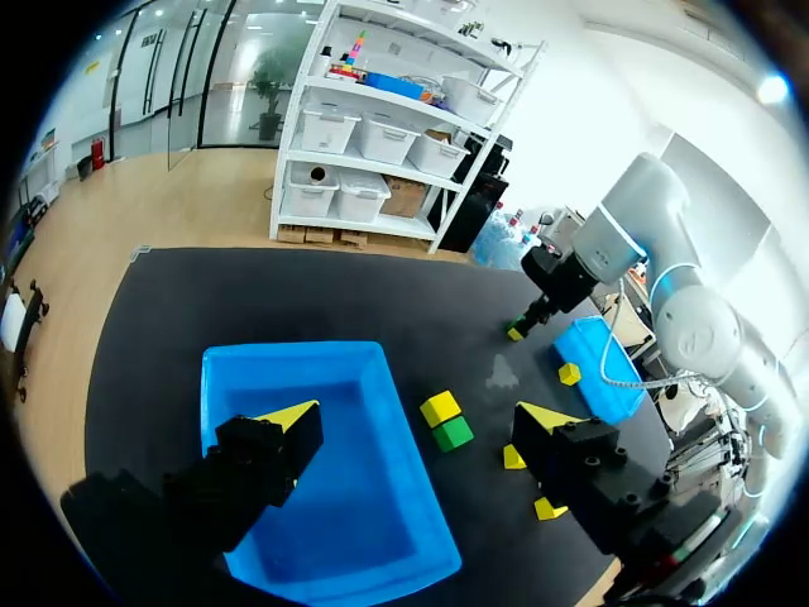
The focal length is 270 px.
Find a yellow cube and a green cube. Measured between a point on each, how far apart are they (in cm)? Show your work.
Yellow cube: pixel (439, 407), depth ≈ 27.9 cm
Green cube: pixel (453, 433), depth ≈ 26.6 cm
Offset across the image ≈ 3.0 cm
Depth offset = 27.9 − 26.6 = 1.3 cm
Total distance = √(offset across the image² + depth offset²) = √(3.0² + 1.3²) = 3.3 cm
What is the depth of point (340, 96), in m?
1.242
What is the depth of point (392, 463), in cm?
22.4
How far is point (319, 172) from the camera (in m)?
1.219
